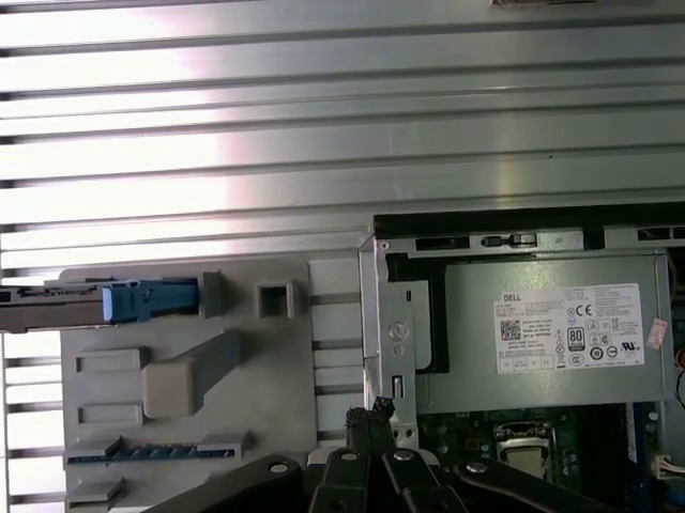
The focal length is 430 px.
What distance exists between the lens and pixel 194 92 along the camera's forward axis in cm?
37.6

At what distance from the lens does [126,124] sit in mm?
376

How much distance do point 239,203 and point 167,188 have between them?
0.214ft

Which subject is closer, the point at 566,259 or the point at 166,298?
the point at 566,259

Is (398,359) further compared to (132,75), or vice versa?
(132,75)

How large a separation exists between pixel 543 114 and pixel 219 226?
30.5 centimetres

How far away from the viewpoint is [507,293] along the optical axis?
0.712ft

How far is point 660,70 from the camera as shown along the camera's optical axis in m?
0.378

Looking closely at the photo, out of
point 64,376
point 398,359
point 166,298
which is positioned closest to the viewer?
point 398,359

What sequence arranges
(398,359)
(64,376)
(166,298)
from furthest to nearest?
1. (64,376)
2. (166,298)
3. (398,359)

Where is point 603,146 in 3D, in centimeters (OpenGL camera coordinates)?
(23.5, 10.4, -37.7)

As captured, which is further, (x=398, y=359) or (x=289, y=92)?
(x=289, y=92)

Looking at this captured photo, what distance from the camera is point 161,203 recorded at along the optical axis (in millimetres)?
374

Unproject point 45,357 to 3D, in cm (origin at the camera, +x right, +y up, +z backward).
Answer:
(-26.0, -8.4, -37.0)

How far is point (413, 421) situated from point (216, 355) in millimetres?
153

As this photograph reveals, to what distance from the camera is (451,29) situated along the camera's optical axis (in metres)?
0.378

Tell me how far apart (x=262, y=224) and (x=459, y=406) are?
0.231 meters

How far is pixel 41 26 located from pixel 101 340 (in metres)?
0.288

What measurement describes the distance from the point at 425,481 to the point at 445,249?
0.414ft

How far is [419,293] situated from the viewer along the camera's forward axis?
0.205 meters

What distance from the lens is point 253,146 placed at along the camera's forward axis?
0.376 metres

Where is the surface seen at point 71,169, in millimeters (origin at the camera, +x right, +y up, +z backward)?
(-241, 83, -375)

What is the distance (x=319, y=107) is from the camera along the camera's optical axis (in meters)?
0.377
